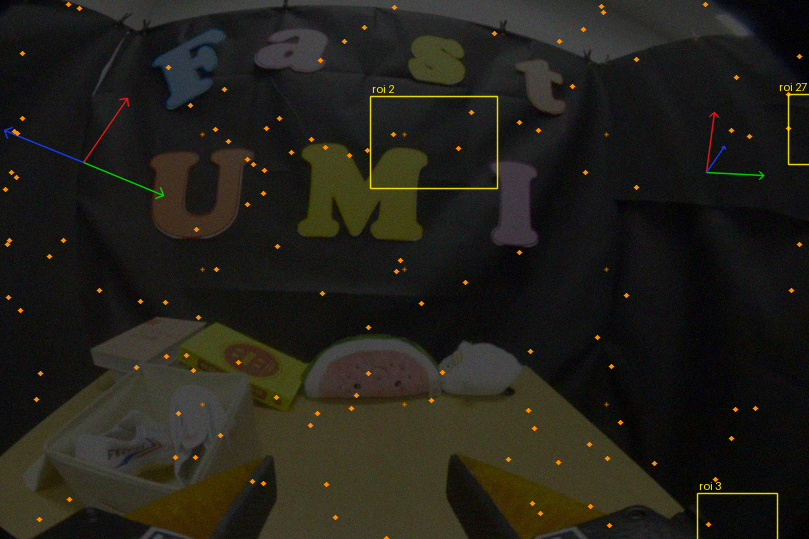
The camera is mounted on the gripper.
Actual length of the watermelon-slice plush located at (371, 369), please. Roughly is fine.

11 in.

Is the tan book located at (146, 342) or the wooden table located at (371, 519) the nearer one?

The wooden table.

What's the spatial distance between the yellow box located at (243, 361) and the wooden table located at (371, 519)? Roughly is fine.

18 in.

